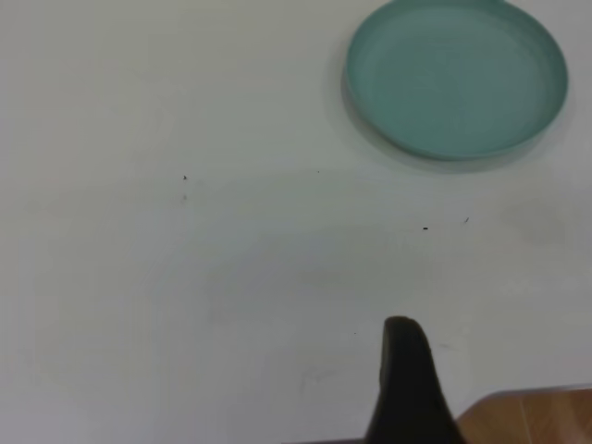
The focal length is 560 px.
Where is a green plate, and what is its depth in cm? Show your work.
Location: (459, 79)
Endpoints: (347, 79), (567, 79)
Apparent size = 567 - 347 = 220 px
Real size ≈ 20.1 cm
Depth = focal length × real size / apparent size = 560 × 20.1 / 220 = 51.2 cm
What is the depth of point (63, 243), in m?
0.48
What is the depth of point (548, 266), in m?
0.46
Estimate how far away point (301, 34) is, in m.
0.58
